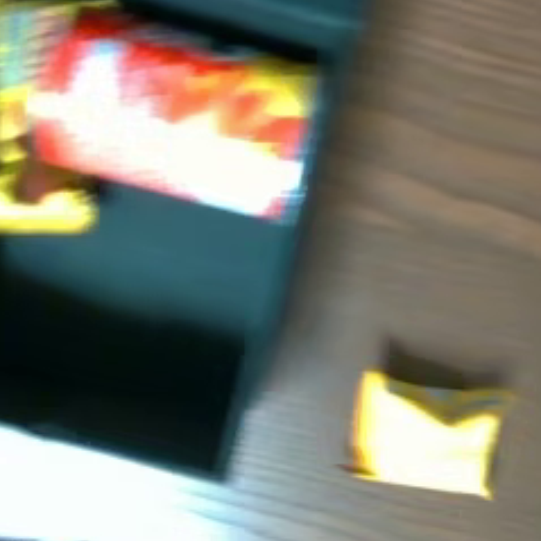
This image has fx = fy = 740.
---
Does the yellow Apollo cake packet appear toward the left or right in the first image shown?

right

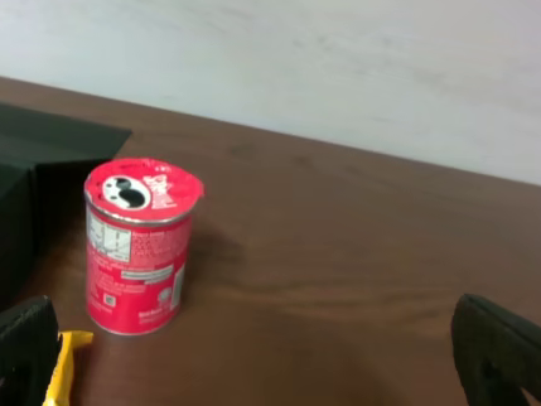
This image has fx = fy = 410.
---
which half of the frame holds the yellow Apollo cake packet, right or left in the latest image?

left

